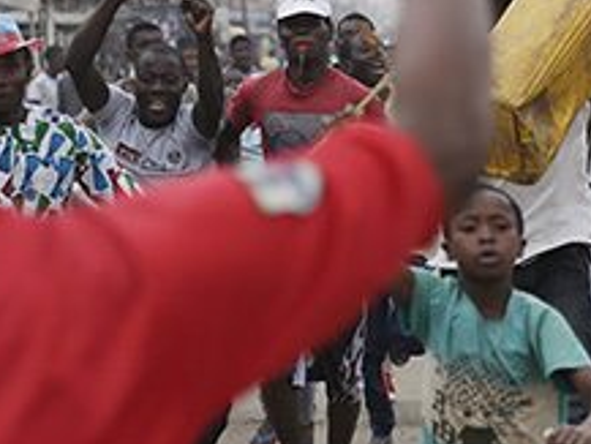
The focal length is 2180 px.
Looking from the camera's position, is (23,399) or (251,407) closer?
(23,399)

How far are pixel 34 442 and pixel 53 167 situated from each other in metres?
5.15

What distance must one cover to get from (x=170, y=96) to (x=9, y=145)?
78.2 inches

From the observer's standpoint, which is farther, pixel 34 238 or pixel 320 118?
pixel 320 118

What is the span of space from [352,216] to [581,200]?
184 inches

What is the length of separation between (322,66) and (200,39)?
1.62 ft

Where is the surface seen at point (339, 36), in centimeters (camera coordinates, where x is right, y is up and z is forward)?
(23, 98, 1149)

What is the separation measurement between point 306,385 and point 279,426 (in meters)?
0.53

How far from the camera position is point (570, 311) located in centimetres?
620

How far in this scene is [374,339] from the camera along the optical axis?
9.10 metres

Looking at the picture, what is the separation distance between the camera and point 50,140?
6.72 m

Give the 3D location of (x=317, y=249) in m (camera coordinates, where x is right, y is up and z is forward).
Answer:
(0.02, -0.02, 1.67)

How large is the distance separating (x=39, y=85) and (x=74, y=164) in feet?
35.3

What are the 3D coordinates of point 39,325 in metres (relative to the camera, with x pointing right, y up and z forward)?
(-0.19, -0.08, 1.60)

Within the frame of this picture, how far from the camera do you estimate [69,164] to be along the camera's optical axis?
6.72 m

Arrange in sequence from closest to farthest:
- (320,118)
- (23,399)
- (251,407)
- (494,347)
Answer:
(23,399)
(494,347)
(320,118)
(251,407)

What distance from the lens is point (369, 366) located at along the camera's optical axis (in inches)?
374

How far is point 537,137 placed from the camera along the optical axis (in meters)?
5.69

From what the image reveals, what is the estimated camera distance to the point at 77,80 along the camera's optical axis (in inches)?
329

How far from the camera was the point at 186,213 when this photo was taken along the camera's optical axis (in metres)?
1.63

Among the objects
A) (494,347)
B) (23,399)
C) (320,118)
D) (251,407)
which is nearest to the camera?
(23,399)

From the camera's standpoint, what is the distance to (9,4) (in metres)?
31.0
